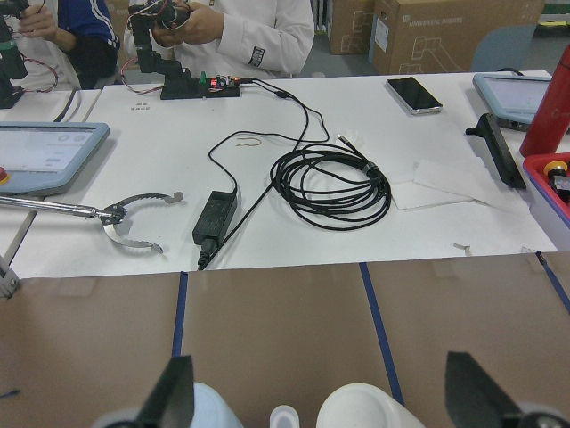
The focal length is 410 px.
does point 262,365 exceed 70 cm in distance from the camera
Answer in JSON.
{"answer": false}
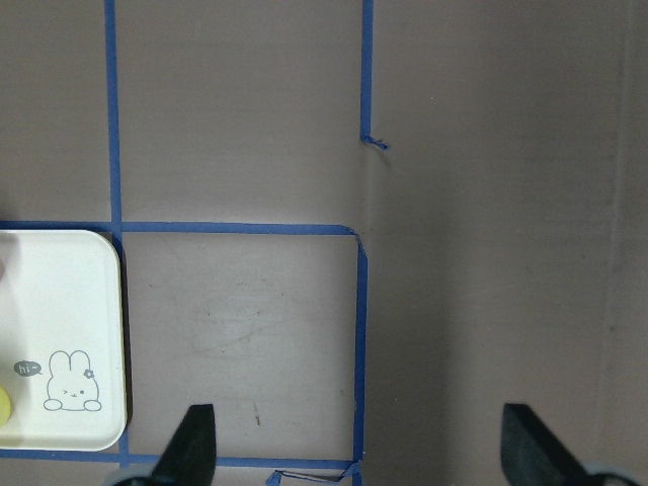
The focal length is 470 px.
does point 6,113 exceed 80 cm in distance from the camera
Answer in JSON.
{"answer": false}
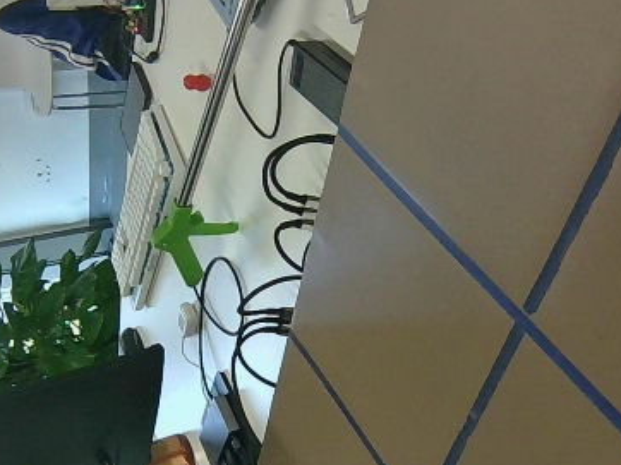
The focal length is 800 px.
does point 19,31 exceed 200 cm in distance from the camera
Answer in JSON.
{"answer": false}
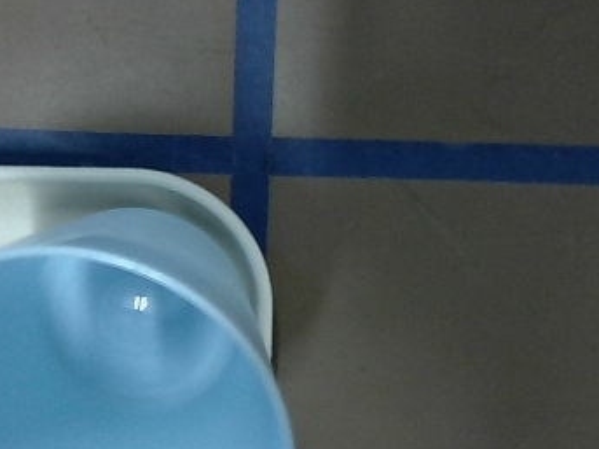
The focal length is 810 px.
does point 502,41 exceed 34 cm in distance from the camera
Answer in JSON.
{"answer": false}
